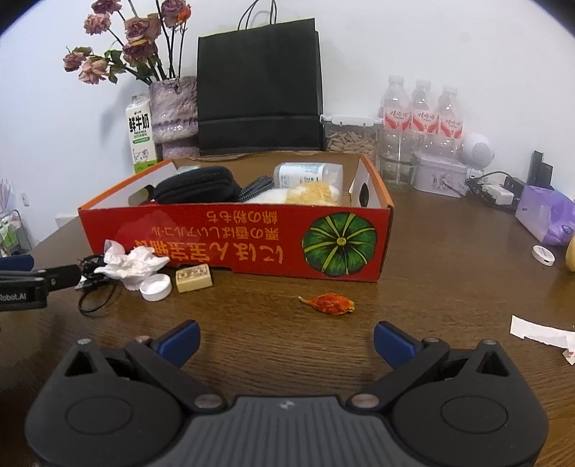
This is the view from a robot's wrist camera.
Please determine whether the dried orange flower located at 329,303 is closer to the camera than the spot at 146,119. yep
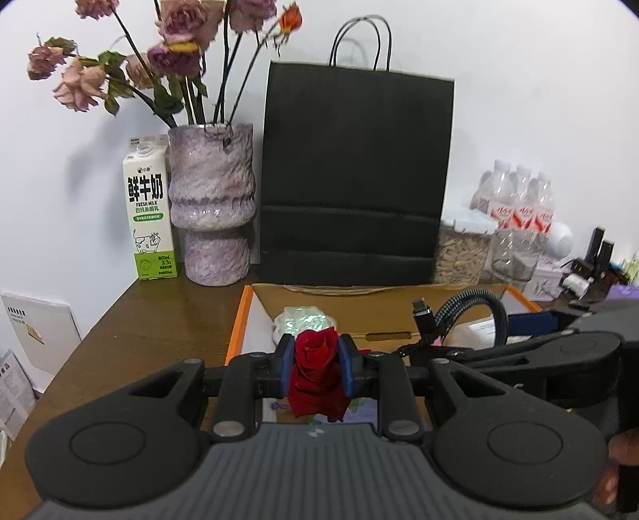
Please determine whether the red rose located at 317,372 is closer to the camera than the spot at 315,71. yep
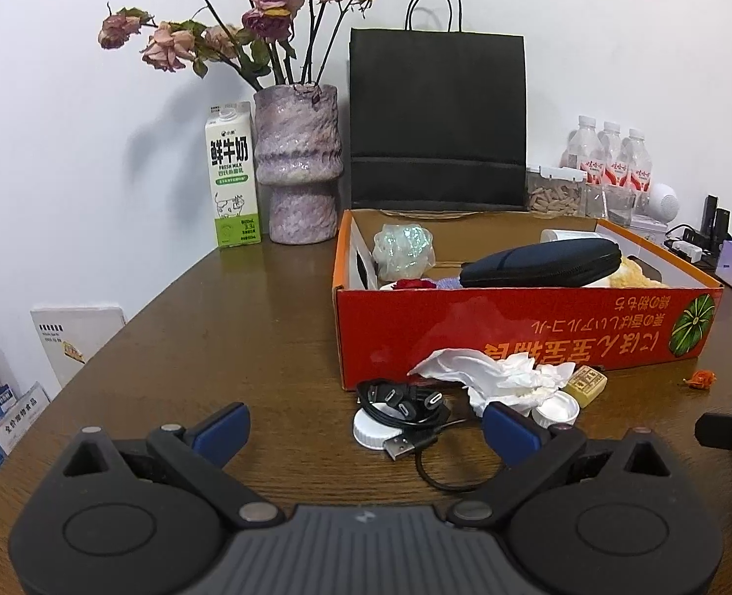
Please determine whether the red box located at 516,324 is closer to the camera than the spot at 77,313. yep
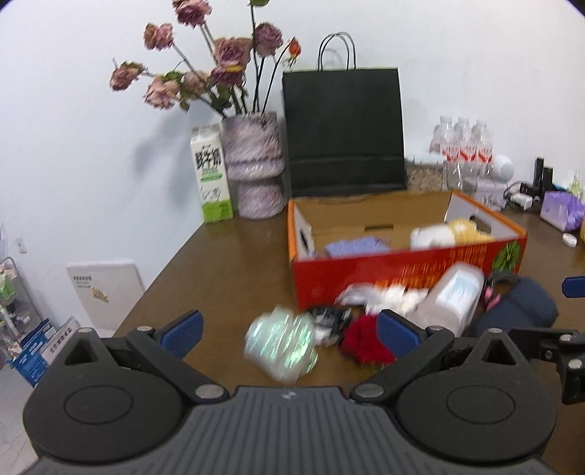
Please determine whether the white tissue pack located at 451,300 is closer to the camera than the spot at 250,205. yep
